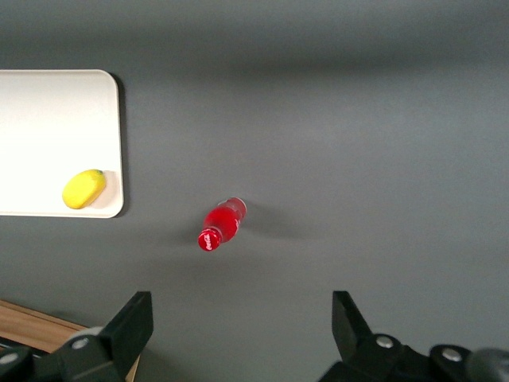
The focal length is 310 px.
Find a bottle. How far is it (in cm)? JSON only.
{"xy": [221, 222], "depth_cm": 43.4}
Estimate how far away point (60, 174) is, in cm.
56.6
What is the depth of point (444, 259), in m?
0.554
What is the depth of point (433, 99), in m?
0.520
